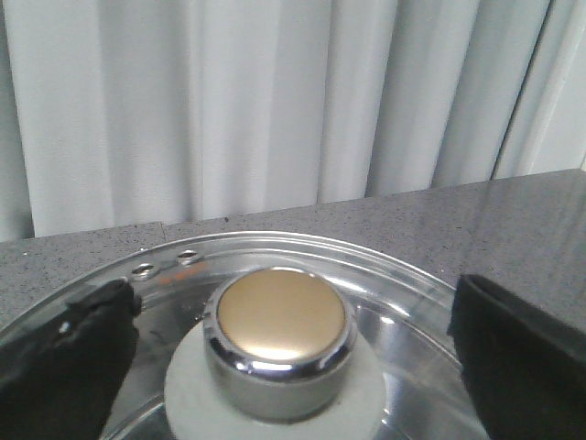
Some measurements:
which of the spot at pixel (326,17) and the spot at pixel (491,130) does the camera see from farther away spot at pixel (491,130)
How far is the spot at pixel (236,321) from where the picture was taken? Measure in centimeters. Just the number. 12.5
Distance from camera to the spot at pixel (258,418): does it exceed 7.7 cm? Yep.
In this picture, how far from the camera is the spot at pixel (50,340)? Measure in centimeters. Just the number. 7.4
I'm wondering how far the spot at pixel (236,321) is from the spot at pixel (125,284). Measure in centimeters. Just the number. 4.0
